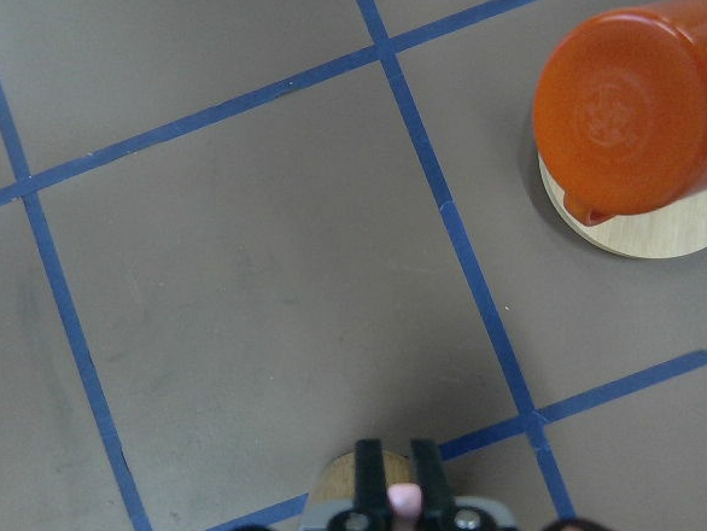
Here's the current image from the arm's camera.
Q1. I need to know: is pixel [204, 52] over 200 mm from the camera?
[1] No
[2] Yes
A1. 2

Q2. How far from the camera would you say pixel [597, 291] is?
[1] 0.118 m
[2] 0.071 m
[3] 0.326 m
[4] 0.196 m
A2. 3

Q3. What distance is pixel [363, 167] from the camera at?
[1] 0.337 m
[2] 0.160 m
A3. 1

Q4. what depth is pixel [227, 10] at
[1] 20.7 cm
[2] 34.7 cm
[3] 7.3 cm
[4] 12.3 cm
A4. 2

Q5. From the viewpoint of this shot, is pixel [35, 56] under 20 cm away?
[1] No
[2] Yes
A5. 1

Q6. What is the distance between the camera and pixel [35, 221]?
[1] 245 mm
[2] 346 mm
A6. 2

